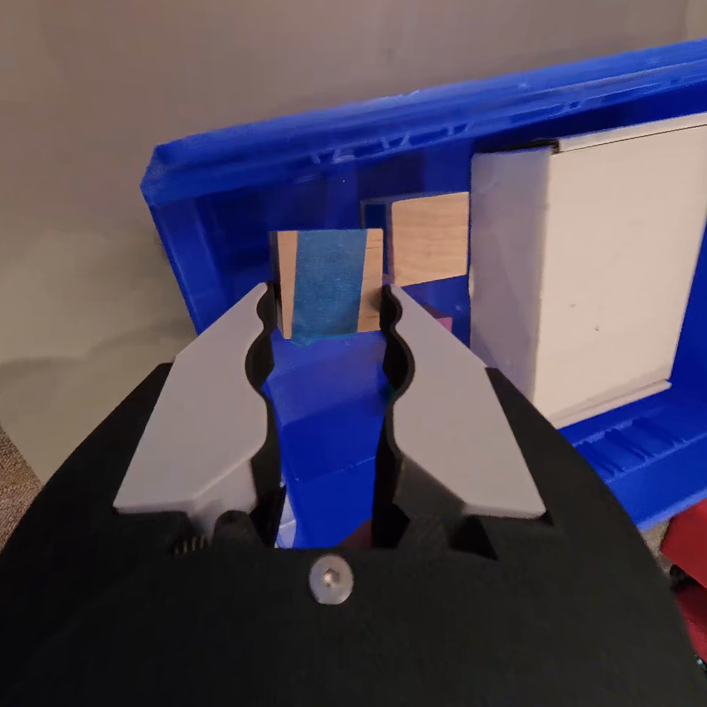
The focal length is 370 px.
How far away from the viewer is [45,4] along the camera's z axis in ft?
0.395

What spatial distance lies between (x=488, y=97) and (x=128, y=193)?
0.488ft

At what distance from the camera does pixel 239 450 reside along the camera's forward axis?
0.235 ft

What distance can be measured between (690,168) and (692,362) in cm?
13.3

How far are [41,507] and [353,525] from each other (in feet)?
0.607

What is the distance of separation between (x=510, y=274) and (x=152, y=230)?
181mm

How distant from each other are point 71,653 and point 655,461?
286 mm

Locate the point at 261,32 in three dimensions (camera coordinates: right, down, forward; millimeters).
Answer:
(-40, -140, 147)

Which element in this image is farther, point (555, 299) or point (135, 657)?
point (555, 299)

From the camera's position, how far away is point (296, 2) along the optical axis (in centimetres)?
14.8

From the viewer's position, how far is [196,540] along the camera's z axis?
66 millimetres

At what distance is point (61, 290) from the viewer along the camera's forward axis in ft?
0.523

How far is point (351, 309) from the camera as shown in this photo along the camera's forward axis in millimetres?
139

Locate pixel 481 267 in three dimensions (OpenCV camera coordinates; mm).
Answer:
(75, -52, 219)

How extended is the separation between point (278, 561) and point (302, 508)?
0.639 feet

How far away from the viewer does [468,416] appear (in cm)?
8.3

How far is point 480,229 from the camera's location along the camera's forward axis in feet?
0.692

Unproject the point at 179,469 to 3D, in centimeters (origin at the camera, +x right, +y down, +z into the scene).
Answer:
(-3.2, 2.1, 6.8)

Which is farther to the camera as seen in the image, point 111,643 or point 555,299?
point 555,299

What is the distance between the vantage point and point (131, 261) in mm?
165
